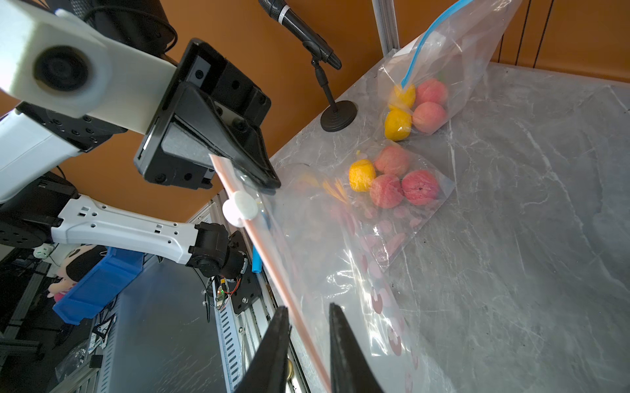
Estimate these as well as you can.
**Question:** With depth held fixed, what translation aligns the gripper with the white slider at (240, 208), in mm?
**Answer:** 36 left, 30 up

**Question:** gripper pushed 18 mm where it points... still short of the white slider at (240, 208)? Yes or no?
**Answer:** Yes.

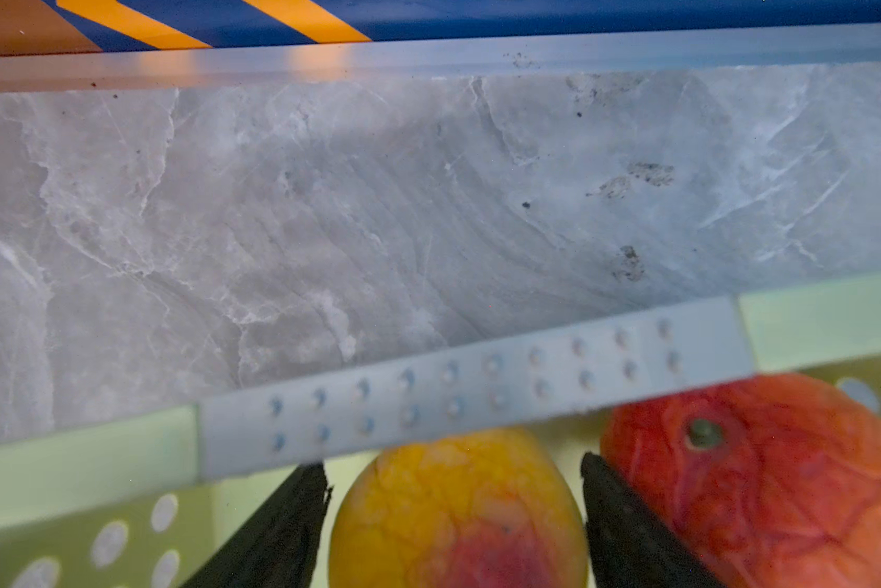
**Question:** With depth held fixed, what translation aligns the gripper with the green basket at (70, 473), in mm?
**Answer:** 55 left, 42 up

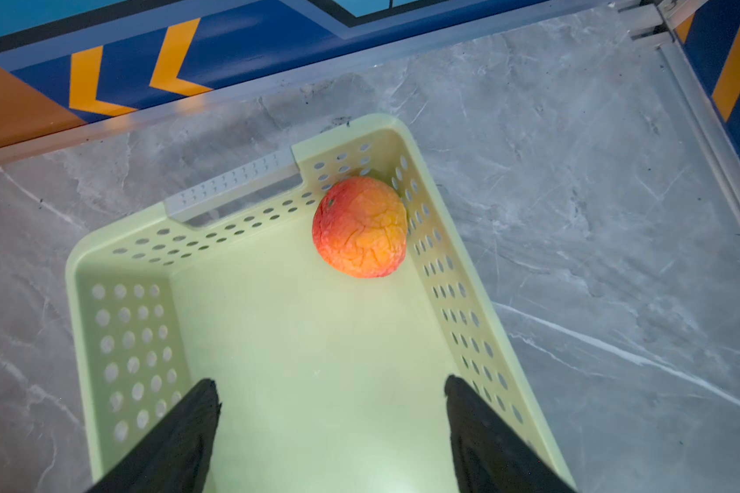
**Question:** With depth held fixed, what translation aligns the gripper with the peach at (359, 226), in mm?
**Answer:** 16 right, 8 up

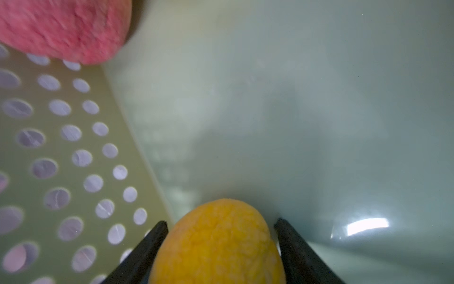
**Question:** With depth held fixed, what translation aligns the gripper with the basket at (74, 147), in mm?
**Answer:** 96 left, 38 up

